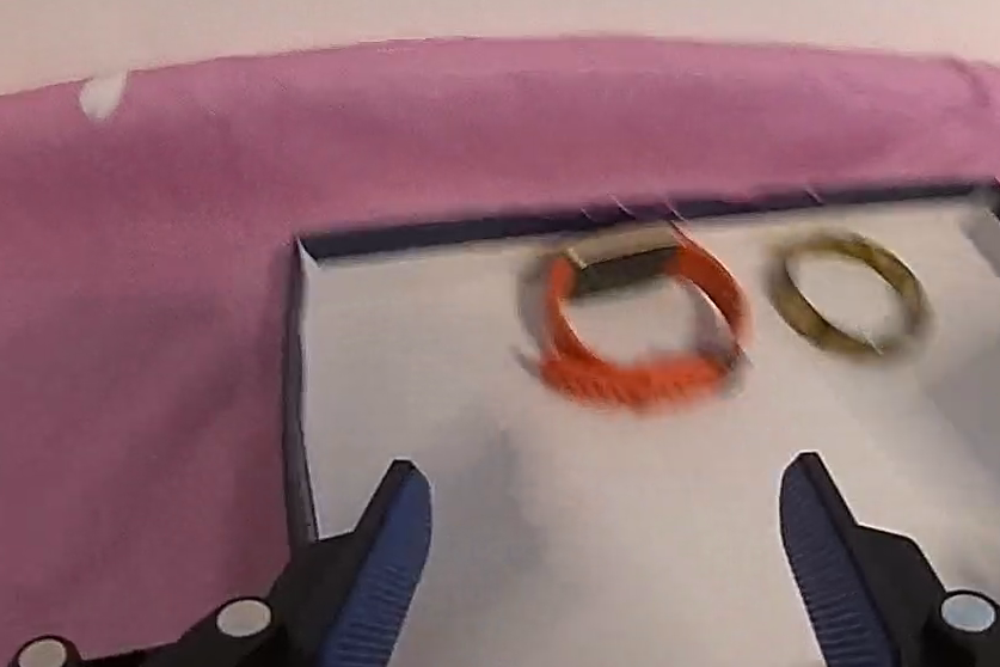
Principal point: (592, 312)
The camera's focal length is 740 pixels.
> Give the 3D coordinates of the orange watch relative to the camera origin, in cm, with the axis convention x right, y down, z forward.
(0.6, -0.8, 24.7)
